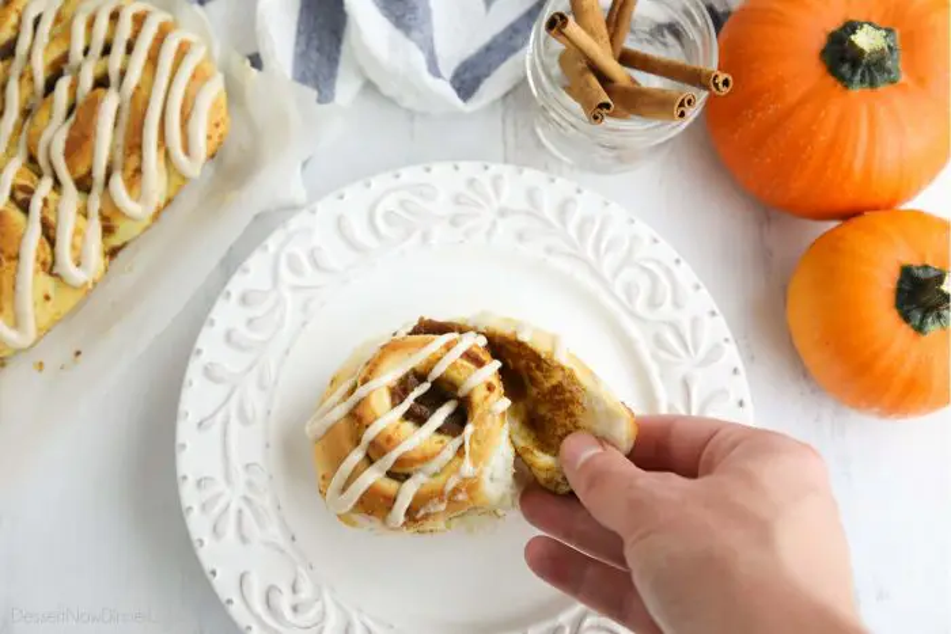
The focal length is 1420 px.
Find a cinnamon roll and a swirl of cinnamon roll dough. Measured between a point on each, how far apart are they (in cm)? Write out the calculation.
Cinnamon roll: pixel (453, 421), depth ≈ 58.6 cm
Swirl of cinnamon roll dough: pixel (546, 393), depth ≈ 58.8 cm
Difference in the image plane ≈ 4.1 cm
Depth difference = 58.8 - 58.6 = 0.2 cm
Straight-line distance = √(difference in the image plane² + depth difference²) = √(4.1² + 0.2²) = 4.1 cm
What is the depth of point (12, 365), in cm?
64.8
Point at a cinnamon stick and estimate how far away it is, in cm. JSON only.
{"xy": [678, 71], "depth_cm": 61.7}
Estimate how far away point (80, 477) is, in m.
0.64
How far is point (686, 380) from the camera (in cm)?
64.3
